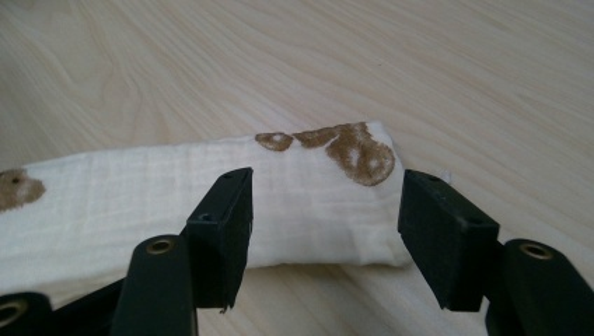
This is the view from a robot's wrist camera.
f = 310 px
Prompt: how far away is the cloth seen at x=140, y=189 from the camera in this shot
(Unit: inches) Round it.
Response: Maybe 6 inches.

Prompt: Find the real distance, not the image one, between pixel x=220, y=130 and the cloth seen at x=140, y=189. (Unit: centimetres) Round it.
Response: About 5 centimetres, straight-line.

